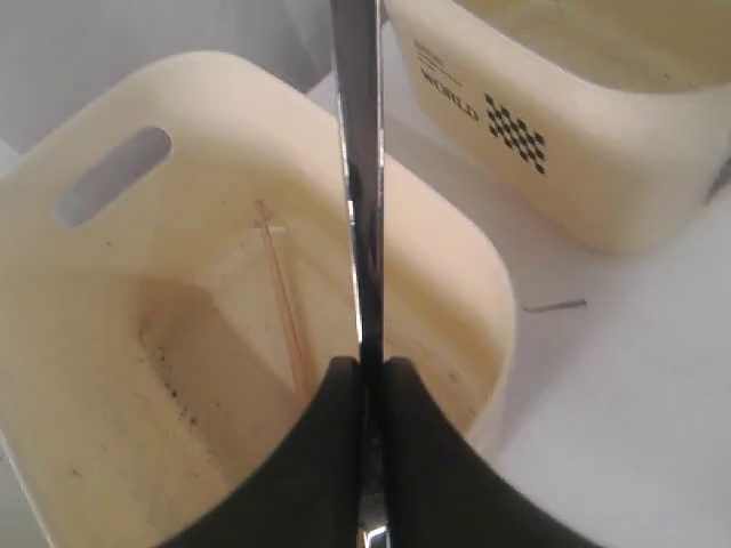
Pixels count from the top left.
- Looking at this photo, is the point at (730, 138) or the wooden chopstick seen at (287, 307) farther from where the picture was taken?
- the wooden chopstick seen at (287, 307)
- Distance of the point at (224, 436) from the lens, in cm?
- 33 centimeters
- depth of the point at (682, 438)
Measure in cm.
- 29 centimeters
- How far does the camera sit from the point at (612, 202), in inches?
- 11 inches
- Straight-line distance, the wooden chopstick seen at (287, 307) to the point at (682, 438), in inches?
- 9 inches
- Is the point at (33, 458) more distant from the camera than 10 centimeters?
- yes
